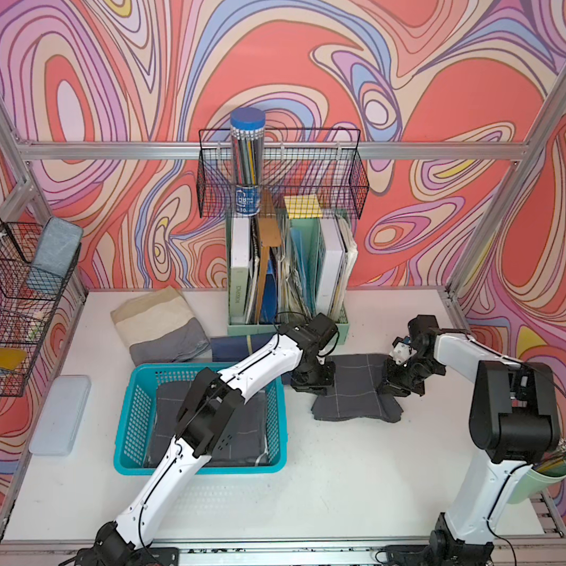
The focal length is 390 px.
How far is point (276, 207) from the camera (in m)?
0.887
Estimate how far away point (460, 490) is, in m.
0.653
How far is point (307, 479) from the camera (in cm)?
86.3
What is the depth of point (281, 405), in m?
0.865
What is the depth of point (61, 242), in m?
0.822
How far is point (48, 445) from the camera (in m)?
0.894
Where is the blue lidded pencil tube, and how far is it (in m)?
(247, 158), 0.766 m
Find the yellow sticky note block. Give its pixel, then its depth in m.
(309, 207), 0.940 m
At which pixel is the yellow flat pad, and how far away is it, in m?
(6, 358), 0.686 m
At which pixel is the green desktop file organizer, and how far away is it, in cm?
(286, 267), 95.6 cm
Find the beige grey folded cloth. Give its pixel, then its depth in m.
(161, 325), 1.123 m
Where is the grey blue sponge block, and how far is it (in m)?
(58, 246), 0.824 m
